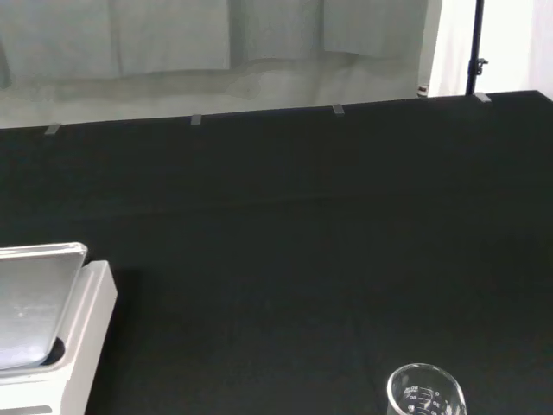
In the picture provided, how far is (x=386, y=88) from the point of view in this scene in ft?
4.384

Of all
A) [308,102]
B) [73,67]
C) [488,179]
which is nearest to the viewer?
[488,179]

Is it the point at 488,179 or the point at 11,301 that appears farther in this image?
the point at 488,179

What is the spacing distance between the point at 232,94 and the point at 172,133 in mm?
383

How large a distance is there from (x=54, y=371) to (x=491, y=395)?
1.219 ft

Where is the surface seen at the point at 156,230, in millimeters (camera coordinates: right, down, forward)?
(-160, 29, 693)

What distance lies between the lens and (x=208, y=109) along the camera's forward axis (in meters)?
1.295

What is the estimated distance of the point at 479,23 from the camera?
126.6cm

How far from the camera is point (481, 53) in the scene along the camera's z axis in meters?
1.349

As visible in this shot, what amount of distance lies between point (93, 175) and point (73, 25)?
496 mm

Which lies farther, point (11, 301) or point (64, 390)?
point (11, 301)

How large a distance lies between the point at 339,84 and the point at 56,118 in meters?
0.684

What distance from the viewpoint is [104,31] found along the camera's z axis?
115.5cm

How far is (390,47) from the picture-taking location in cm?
127.5

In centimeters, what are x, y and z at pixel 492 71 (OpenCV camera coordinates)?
(52.7, -33.8, 131.2)

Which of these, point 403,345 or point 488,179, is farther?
point 488,179

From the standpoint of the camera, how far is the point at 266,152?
0.866m

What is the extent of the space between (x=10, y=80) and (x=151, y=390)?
970mm

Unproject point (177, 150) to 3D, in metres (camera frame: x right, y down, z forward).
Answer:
(-0.169, -0.096, 0.880)

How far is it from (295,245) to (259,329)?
14.4 cm

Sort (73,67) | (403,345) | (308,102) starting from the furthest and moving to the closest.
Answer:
(308,102) > (73,67) > (403,345)

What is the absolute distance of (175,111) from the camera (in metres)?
1.287

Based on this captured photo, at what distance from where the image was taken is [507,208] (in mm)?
713
